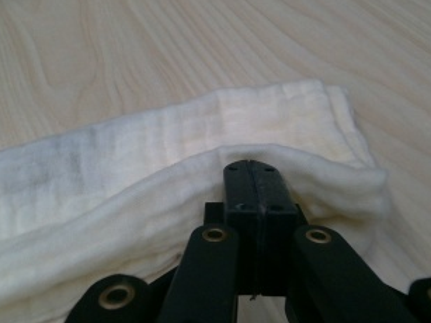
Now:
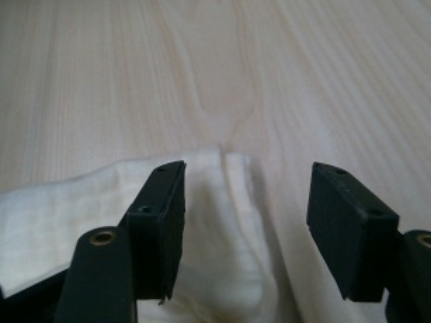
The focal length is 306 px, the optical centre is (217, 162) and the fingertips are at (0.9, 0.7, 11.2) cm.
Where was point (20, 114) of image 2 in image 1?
out of view
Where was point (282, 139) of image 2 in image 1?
[122, 95]
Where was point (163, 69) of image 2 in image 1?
[10, 59]
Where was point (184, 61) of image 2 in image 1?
[30, 48]
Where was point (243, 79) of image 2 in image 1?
[86, 53]
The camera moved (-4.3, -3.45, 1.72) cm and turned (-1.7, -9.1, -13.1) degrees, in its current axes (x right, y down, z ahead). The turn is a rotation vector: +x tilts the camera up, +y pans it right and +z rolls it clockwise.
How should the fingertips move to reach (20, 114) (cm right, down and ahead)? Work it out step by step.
Match in image 1: out of view, so can't triangulate
Depth by eye ≈ 16.2 cm
Right of the camera = (x − centre x) × depth ÷ focal length = (20 − 217) × 16.2 ÷ 306 = -10.4 cm
Down from the camera = (y − centre y) × depth ÷ focal length = (114 − 162) × 16.2 ÷ 306 = -2.5 cm
From the fingertips = (right, down, depth) − fingertips = (-10.4, -2.5, 16.2) − (0.9, 0.7, 11.2) = (-11.3, -3.2, 5.0) cm
Between the fingers? no
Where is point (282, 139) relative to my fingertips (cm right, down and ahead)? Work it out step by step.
Match in image 1: (122, 95)
Lens distortion: small
Corrected for the turn = (122, 95) rotated by (1.7, 9.1, 13.1) degrees = (190, 74)
Shift in x = 190 − 282 = -92 px
Pixels from centre = 190 − 217 = -27 px
Depth = (focal length × move right − pixels from centre × move ahead) ÷ shift = (306 × (-4.3) − (-27) × 1.72) ÷ (-92) = (-1315.8 − (-46.44)) ÷ (-92) = -1269.36 ÷ (-92) = 13.8 cm
Right of the camera = (x − centre x) × depth ÷ focal length = (282 − 217) × 13.8 ÷ 306 = 2.9 cm
Down from the camera = (y − centre y) × depth ÷ focal length = (139 − 162) × 13.8 ÷ 306 = -1.0 cm
From the fingertips = (right, down, depth) − fingertips = (2.9, -1.0, 13.8) − (0.9, 0.7, 11.2) = (2.0, -1.7, 2.6) cm
Between the fingers? no
